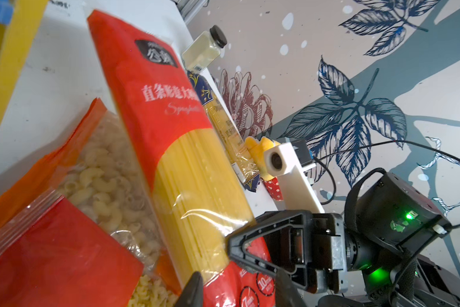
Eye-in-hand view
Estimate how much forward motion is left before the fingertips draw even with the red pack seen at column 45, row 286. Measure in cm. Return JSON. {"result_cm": 2.4}
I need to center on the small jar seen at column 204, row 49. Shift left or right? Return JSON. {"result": "left"}
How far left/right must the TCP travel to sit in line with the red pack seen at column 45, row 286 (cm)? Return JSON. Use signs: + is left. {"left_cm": 13.2}
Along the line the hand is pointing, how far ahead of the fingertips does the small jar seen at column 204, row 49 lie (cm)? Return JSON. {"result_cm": 43.1}
